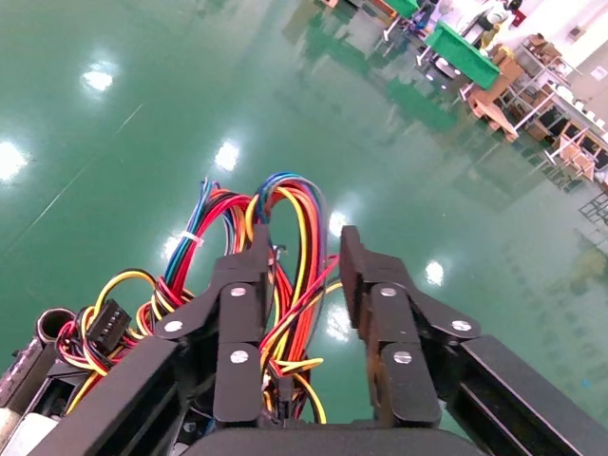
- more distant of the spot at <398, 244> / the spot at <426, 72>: spot at <426, 72>
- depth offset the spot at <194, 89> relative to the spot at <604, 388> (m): -0.59
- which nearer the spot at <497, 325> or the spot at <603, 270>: spot at <497, 325>
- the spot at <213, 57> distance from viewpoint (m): 2.62
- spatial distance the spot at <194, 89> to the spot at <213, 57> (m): 0.44
